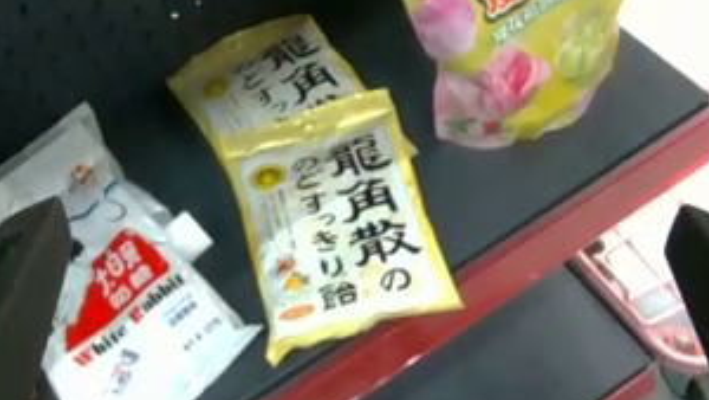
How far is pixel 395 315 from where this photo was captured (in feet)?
1.656

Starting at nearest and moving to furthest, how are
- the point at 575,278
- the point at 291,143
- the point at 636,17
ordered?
the point at 291,143, the point at 575,278, the point at 636,17

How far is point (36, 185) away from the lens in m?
0.549

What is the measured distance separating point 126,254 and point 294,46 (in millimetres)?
230

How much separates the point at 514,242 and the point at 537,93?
106 millimetres

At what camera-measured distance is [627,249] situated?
0.979 m

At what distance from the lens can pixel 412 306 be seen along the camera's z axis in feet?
1.652

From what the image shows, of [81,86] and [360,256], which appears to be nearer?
[360,256]

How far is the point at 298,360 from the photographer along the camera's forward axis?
51.2 centimetres

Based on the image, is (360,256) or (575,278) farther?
(575,278)

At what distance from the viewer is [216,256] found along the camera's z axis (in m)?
0.560

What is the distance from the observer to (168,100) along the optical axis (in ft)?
2.154

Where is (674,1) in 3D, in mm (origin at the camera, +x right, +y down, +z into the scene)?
(501, -307, 1286)

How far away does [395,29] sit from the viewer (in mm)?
666

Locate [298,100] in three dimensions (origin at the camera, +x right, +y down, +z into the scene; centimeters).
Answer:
(-4.4, -7.5, 61.7)

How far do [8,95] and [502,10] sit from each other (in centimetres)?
36.6

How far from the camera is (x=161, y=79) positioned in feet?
2.160

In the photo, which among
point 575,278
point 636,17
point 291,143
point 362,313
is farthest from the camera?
point 636,17

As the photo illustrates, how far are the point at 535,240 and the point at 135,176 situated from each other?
0.310 meters

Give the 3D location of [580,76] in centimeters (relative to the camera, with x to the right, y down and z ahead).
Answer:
(16.0, -8.6, 57.7)

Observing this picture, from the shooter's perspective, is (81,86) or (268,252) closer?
(268,252)

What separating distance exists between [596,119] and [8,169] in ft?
1.510

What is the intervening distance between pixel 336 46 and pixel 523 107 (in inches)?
6.85
